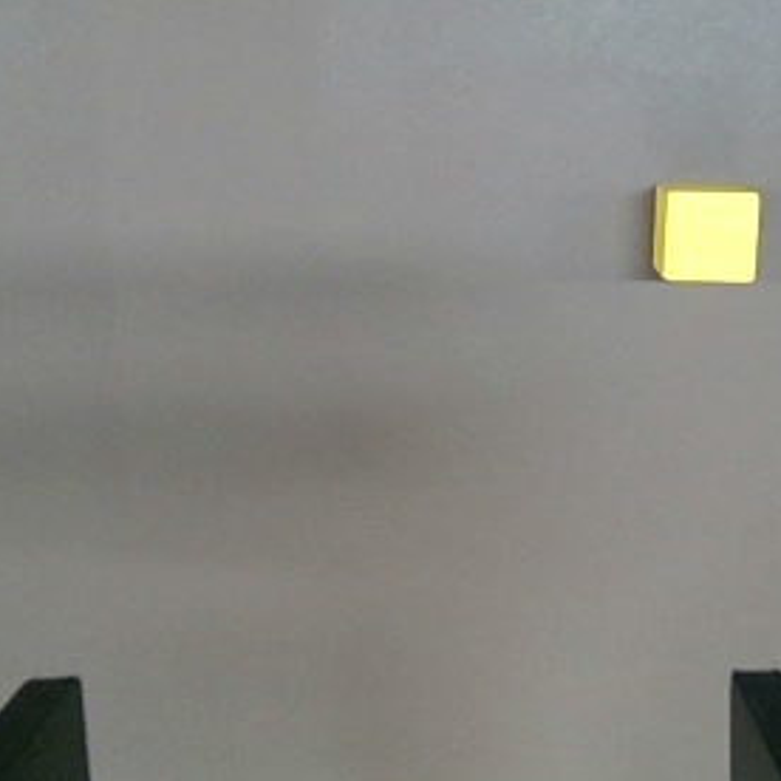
required jaw opening for the yellow block: 55 mm
distance camera to the yellow block: 593 mm
